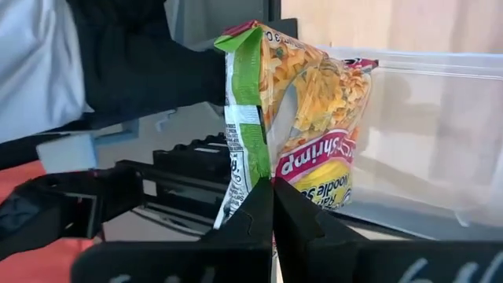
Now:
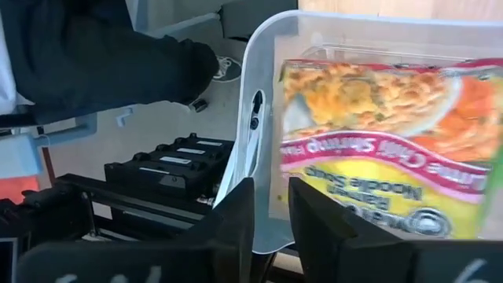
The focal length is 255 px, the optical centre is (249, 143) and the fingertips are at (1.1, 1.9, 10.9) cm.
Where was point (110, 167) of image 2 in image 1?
[157, 153]
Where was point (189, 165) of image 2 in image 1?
[217, 153]
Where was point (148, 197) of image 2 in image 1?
[188, 174]
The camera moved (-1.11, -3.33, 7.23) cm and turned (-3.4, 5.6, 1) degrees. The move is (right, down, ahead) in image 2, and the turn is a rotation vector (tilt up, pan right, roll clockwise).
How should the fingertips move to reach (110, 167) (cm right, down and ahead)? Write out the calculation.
Same point in image 1: (157, 153)
Lens distortion: small
Corrected for the turn = (157, 153) rotated by (3.4, -5.6, -1) degrees = (128, 140)
Shift in y = 140 - 167 = -27 px
Pixels from centre = 140 - 143 = -3 px
Depth = (focal length * move down - pixels from centre * move ahead) / shift = (255 * (-3.33) - (-3) * 7.23) / (-27) = (-849.15 - (-21.69)) / (-27) = -827.46 / (-27) = 30.6 cm
Right of the camera = (x - centre x) * depth / focal length = (110 - 249) * 30.6 / 255 = -16.7 cm
Down from the camera = (y - centre y) * depth / focal length = (167 - 143) * 30.6 / 255 = 2.9 cm
From the fingertips = (right, down, depth) - fingertips = (-16.7, 2.9, 30.6) - (1.1, 1.9, 10.9) = (-17.8, 1.0, 19.7) cm
Between the fingers? no
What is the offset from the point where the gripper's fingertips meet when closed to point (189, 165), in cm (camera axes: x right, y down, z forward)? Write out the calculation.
Same point in image 1: (217, 153)
Lens distortion: small
Corrected for the turn = (217, 153) rotated by (3.4, -5.6, -1) degrees = (191, 139)
Shift in y = 139 - 165 = -26 px
Pixels from centre = 139 - 143 = -4 px
Depth = (focal length * move down - pixels from centre * move ahead) / shift = (255 * (-3.33) - (-4) * 7.23) / (-26) = (-849.15 - (-28.92)) / (-26) = -820.23 / (-26) = 31.5 cm
Right of the camera = (x - centre x) * depth / focal length = (189 - 249) * 31.5 / 255 = -7.4 cm
Down from the camera = (y - centre y) * depth / focal length = (165 - 143) * 31.5 / 255 = 2.7 cm
From the fingertips = (right, down, depth) - fingertips = (-7.4, 2.7, 31.5) - (1.1, 1.9, 10.9) = (-8.5, 0.8, 20.6) cm
Between the fingers? no
